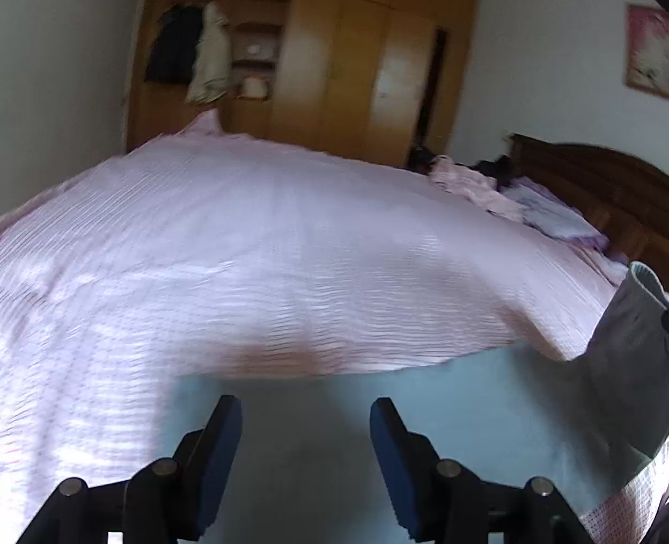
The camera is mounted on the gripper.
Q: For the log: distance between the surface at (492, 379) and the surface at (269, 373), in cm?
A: 22.0
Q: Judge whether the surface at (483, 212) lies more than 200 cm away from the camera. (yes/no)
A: no
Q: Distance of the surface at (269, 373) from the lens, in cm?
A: 24.1
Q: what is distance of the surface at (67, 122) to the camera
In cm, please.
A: 166.4
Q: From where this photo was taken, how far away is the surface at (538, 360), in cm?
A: 34.6
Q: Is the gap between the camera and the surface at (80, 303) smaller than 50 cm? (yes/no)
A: yes
